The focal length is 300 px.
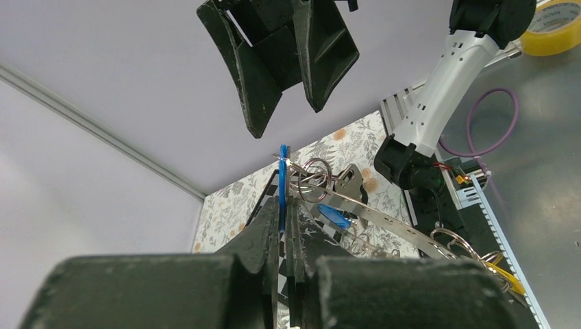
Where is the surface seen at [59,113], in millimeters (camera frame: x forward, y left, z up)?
(827, 661, 154)

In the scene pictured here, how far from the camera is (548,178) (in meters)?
0.465

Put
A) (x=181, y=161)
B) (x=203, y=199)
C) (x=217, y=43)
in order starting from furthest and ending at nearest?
(x=203, y=199) > (x=181, y=161) > (x=217, y=43)

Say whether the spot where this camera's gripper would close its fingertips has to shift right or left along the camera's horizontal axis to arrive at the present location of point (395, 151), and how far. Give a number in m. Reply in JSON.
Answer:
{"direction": "right", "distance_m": 0.177}

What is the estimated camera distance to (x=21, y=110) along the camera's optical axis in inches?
29.75

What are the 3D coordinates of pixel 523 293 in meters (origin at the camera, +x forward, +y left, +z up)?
(0.395, -0.315, -0.171)

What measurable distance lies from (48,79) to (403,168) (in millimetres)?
911

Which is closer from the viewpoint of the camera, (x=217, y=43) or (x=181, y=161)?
(x=217, y=43)

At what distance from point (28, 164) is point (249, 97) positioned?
792 millimetres

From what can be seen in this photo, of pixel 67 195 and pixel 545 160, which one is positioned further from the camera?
pixel 67 195

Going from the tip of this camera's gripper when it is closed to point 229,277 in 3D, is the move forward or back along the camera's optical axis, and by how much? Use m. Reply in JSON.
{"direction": "back", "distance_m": 0.114}

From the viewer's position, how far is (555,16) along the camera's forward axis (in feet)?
1.888

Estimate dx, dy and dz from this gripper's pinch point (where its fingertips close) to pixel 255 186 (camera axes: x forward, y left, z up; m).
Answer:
(0.808, 0.114, -0.041)

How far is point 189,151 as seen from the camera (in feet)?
3.180

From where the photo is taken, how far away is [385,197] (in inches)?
25.05

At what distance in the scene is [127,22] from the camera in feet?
2.188

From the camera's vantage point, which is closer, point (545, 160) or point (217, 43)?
point (217, 43)

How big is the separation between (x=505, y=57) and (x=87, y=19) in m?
0.938

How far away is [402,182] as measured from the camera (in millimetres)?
491

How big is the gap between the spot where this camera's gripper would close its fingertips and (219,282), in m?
0.117

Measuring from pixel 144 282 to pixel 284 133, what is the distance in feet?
2.895

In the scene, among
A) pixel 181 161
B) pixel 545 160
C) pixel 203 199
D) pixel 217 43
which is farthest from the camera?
pixel 203 199

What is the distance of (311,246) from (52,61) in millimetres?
943

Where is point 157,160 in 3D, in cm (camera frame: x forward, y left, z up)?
(100.1, 45.9, 2.6)

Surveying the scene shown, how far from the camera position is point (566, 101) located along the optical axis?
51.2cm

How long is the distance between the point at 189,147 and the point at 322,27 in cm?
80.9

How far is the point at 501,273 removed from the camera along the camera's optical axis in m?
0.425
